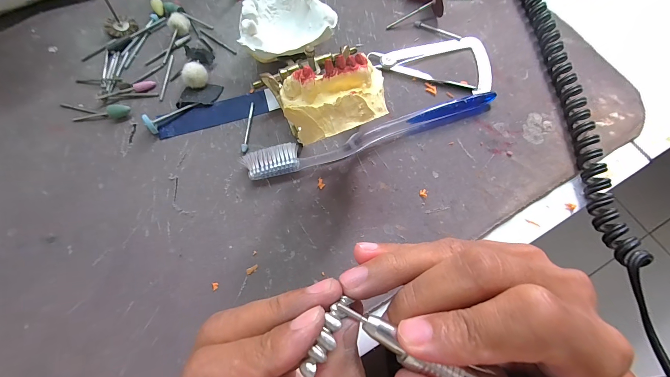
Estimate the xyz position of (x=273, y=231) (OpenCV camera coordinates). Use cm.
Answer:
(-4.1, 2.9, 19.1)

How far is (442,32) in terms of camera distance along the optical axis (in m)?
0.245

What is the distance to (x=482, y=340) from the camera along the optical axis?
0.089 m

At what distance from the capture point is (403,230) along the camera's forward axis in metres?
0.191

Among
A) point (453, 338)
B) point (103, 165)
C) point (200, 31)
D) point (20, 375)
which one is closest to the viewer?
point (453, 338)

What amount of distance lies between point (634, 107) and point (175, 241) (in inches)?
13.82

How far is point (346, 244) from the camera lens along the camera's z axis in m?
0.189

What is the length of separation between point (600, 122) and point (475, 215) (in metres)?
0.128

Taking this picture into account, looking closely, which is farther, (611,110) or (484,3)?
(484,3)

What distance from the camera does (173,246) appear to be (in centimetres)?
18.8

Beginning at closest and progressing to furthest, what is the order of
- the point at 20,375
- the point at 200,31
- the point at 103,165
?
the point at 20,375, the point at 103,165, the point at 200,31

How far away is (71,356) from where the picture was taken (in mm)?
167

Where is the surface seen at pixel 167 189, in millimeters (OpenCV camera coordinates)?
(-119, 0, 201)

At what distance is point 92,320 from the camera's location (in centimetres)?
17.4

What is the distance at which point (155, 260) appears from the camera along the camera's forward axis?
18.5 cm

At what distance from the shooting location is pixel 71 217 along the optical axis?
196mm

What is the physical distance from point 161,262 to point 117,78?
158 mm

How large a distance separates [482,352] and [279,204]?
143 mm

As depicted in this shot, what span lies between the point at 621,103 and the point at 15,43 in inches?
19.65

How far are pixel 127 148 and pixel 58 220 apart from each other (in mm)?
65

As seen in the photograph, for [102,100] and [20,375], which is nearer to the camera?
[20,375]

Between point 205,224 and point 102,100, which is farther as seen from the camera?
point 102,100

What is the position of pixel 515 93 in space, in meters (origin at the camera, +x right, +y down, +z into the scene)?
(0.142, -0.074, 0.224)
